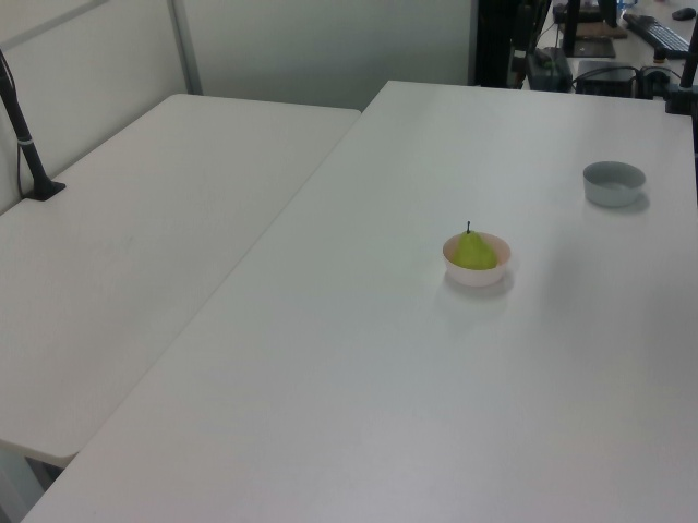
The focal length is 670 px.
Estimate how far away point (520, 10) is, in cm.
97.2
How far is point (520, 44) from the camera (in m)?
0.993
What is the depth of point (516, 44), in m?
0.996
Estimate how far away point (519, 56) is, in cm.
102.3
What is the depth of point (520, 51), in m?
1.016
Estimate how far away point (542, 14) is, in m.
1.006
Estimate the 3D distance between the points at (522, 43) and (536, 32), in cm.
3.3
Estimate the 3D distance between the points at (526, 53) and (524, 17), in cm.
6.2
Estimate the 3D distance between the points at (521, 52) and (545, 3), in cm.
8.9
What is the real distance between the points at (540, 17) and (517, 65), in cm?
7.5
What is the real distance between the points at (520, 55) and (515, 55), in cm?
0.9
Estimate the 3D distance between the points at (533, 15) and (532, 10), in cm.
0.8
